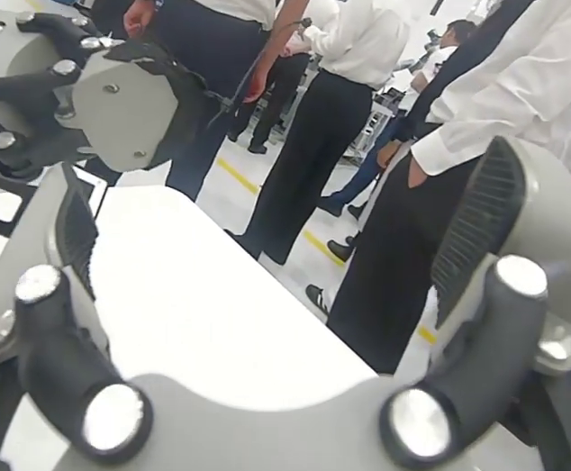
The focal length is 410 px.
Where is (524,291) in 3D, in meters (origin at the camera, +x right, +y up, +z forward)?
(0.041, -0.008, 0.075)

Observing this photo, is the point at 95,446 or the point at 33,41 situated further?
the point at 33,41

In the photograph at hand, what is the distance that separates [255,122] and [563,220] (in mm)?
3934

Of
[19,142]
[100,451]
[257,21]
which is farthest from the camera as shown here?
[257,21]

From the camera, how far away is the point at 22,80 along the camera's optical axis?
14.0 centimetres

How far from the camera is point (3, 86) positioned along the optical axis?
0.14 meters

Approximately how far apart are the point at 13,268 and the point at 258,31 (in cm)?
120.6

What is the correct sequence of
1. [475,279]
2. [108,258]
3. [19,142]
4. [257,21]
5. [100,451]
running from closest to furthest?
[100,451], [475,279], [19,142], [108,258], [257,21]

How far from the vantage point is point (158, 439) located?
0.204 ft

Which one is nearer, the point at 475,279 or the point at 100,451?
the point at 100,451

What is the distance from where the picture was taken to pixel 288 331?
0.61m

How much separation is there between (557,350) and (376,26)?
1598 mm

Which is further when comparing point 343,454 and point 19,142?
point 19,142

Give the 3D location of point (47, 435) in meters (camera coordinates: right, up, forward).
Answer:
(-0.186, -0.147, 0.353)

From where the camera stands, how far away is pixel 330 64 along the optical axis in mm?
1530

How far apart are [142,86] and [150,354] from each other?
0.37 m

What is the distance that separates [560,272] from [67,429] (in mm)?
88

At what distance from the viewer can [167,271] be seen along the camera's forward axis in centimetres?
57.3

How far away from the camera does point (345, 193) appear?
3.01 m

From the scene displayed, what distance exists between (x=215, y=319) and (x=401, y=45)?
4.558ft

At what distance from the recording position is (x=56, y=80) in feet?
0.46

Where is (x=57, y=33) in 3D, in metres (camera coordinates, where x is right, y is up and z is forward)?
(-0.102, 0.089, 0.157)

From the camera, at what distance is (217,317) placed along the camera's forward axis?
554 mm
